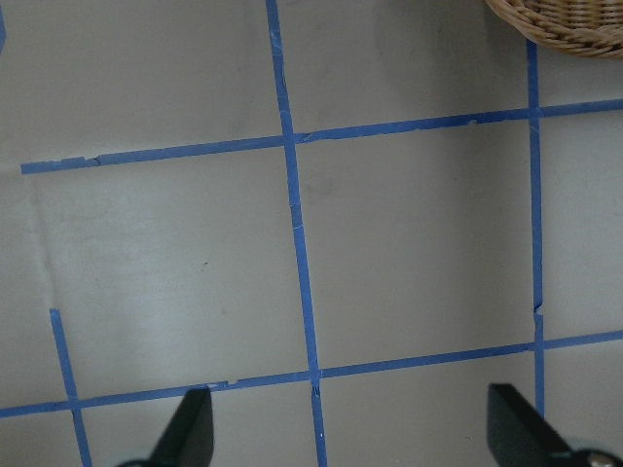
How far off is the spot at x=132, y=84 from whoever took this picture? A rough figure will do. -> 41 centimeters
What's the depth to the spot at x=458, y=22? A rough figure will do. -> 42 centimeters
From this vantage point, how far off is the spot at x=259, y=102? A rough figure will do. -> 42 centimeters
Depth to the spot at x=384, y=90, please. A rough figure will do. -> 42 centimeters
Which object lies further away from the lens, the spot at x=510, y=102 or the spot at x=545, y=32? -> The spot at x=510, y=102
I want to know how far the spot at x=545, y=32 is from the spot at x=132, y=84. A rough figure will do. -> 35 centimeters
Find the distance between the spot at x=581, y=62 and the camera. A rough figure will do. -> 43 centimeters
